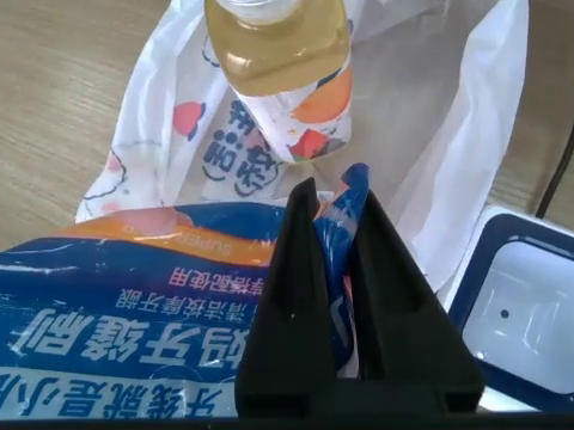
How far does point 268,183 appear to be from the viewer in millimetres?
297

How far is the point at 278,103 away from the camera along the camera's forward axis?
19.1 cm

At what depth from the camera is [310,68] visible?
6.92 inches

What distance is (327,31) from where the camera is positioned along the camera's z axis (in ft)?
0.55

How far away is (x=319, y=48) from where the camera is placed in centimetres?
17.1

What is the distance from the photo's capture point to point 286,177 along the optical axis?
29.6cm

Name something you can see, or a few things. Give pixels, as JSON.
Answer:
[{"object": "bottle", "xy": [278, 48]}, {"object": "shopping bag", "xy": [154, 108]}]

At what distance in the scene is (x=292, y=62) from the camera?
0.565ft
